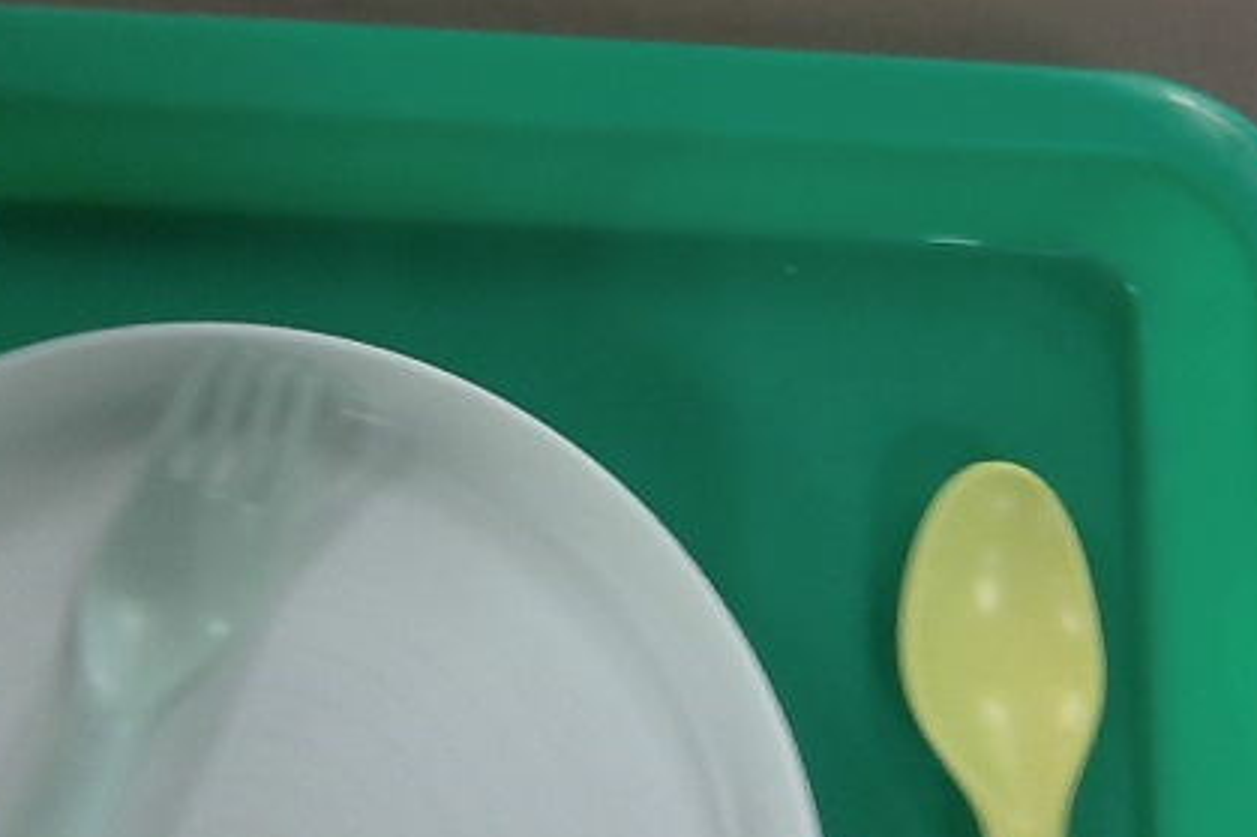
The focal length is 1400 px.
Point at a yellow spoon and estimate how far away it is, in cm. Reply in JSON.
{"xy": [1003, 661], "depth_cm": 22.8}
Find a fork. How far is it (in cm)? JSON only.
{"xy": [190, 562], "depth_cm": 22.2}
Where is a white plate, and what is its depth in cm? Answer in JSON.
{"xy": [502, 730], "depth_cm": 22.8}
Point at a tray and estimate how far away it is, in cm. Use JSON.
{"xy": [802, 286], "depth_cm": 24.8}
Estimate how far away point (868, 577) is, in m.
0.239
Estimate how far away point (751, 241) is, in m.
0.248
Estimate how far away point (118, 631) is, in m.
0.218
